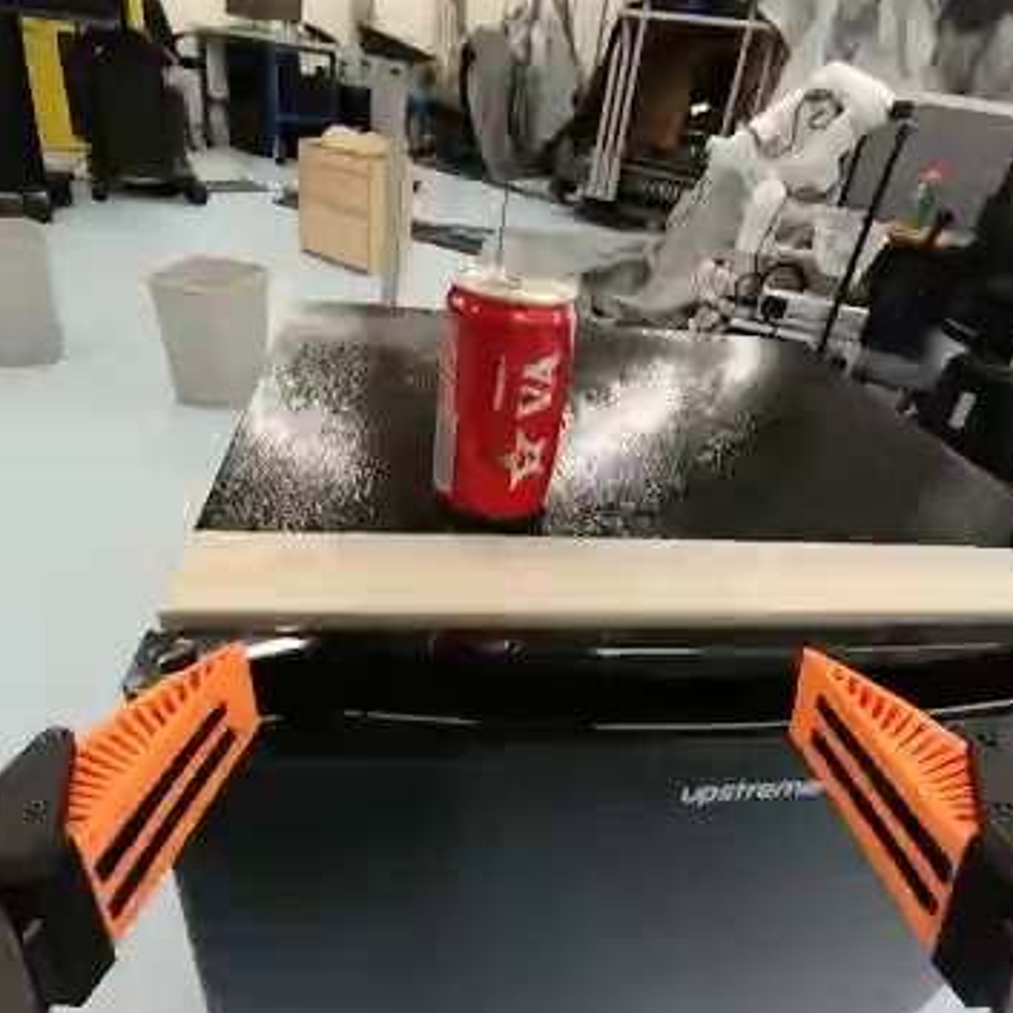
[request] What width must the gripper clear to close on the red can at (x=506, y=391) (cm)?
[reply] 5.7 centimeters
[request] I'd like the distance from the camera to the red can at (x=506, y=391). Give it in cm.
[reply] 30.2 centimeters
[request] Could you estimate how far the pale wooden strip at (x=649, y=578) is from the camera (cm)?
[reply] 30.5 centimeters
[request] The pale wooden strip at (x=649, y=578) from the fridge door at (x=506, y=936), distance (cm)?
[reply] 18.3 centimeters
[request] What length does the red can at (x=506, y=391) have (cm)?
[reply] 11.2 centimeters
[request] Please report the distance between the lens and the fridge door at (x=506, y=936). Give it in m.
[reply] 0.322 meters
